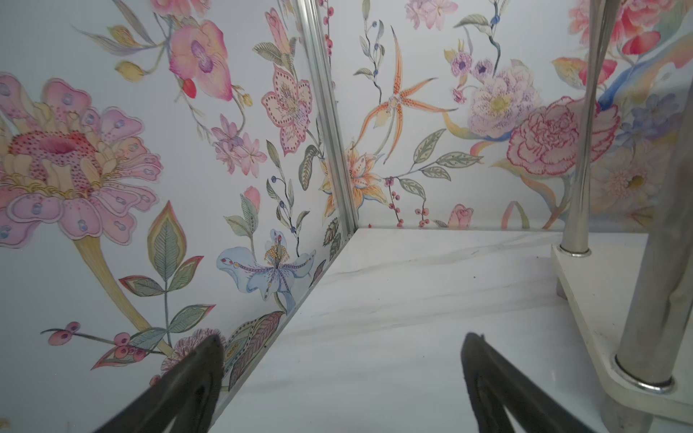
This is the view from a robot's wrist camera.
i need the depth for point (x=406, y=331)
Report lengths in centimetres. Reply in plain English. Point (x=406, y=331) appears at a camera distance of 32.8 cm.
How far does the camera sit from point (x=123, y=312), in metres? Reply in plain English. Point (x=123, y=312) appears at a camera distance of 0.256 m.
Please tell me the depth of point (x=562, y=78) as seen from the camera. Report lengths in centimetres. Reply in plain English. Relative to the camera, point (x=562, y=78) sits at a depth of 42.2 cm.
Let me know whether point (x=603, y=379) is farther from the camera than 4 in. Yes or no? Yes
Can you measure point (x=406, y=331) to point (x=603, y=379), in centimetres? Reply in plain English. The vector from point (x=406, y=331) to point (x=603, y=379) has a length of 18.4 cm.
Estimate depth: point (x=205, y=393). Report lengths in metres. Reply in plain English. Along the camera's viewing axis, point (x=205, y=393) is 0.084 m out.
